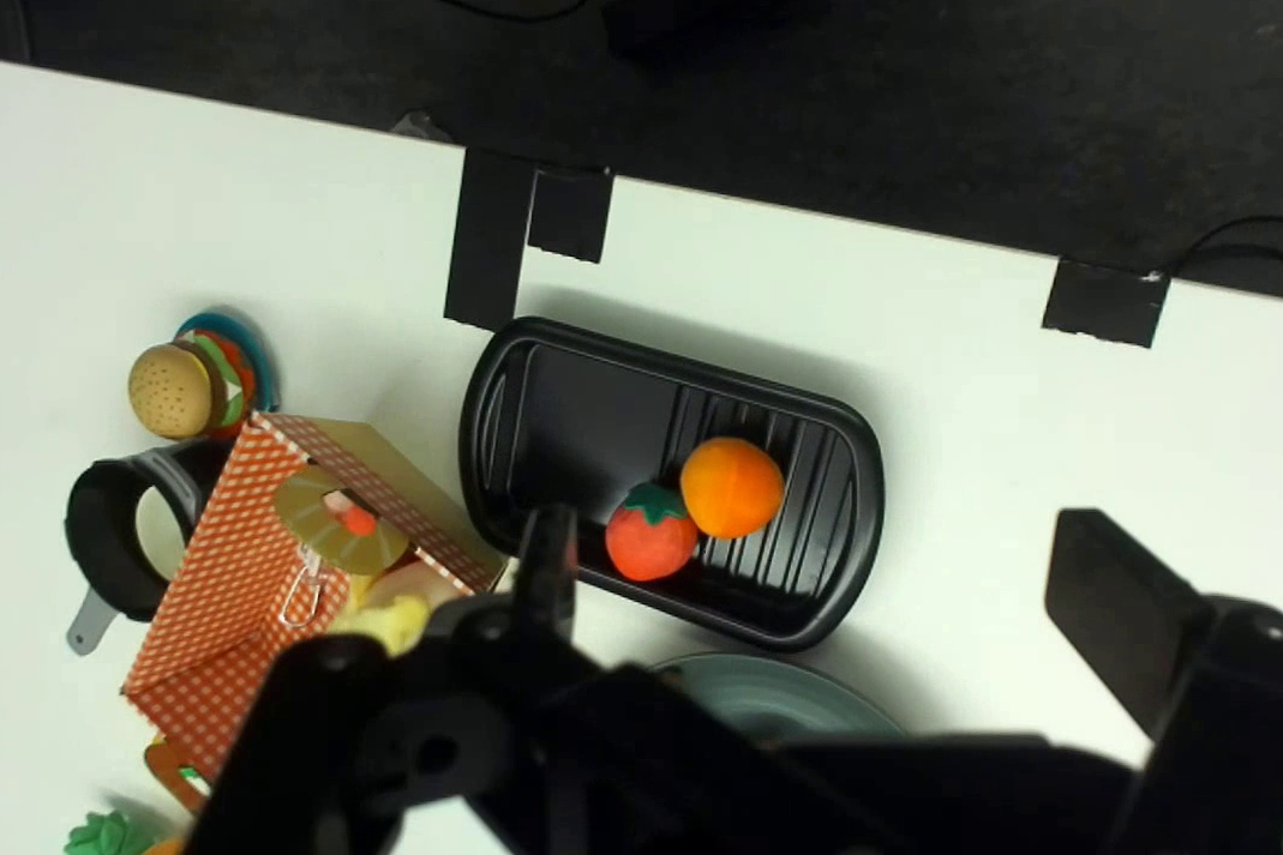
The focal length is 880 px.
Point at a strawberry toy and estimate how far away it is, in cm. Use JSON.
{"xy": [653, 533], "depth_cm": 48.9}
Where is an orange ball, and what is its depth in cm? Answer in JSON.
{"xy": [733, 481], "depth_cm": 47.2}
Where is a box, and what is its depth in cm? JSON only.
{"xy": [216, 640], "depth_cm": 63.8}
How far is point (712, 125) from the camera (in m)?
1.254
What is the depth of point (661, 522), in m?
0.489
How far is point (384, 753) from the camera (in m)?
0.109
